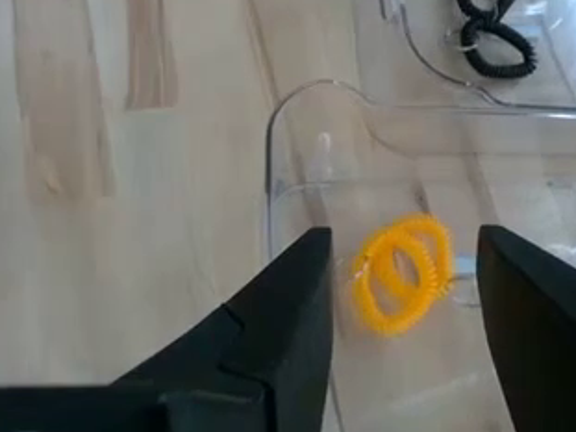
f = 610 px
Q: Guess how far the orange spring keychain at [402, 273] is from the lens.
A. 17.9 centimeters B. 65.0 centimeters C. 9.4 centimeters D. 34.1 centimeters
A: D
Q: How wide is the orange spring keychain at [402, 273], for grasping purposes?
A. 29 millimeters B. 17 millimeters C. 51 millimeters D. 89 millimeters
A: C
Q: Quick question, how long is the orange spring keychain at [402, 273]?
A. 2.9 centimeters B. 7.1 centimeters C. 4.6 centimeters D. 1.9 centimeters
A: B
